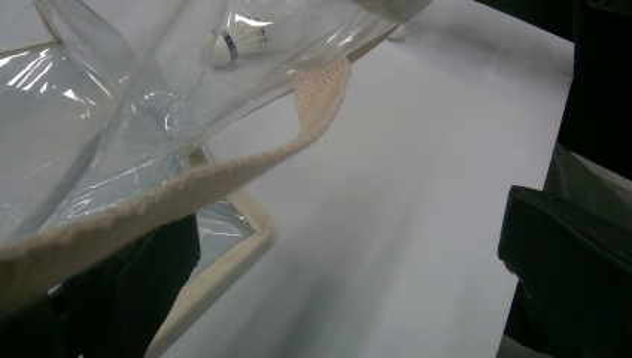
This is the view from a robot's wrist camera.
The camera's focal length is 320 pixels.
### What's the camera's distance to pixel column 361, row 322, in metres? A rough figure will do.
about 0.16 m

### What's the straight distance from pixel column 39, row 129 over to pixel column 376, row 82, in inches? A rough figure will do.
about 10 in

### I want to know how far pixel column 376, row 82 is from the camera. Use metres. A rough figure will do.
about 0.31 m

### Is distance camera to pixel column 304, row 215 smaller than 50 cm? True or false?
true

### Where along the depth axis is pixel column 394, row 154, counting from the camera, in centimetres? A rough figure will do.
about 25 cm

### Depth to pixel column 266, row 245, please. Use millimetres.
about 174 mm

